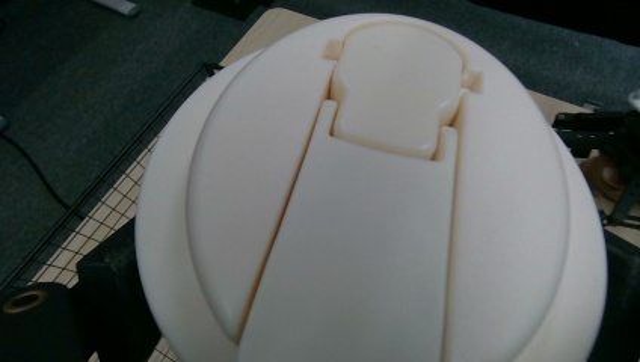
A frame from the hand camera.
Estimate how far from the lens the point at [533, 306] is. 2.1 inches
Range to the point at [132, 20]? 58.5 inches
Work out which of the point at [304, 254] and the point at [68, 85] is closer to the camera. The point at [304, 254]
Tell me the distance from the viewpoint to the point at [33, 163]. 46.1 inches
Could you estimate how far the point at [5, 201] is from the camera? 44.3 inches
the camera and the point at [221, 42] less than 26 inches apart? (yes/no) No
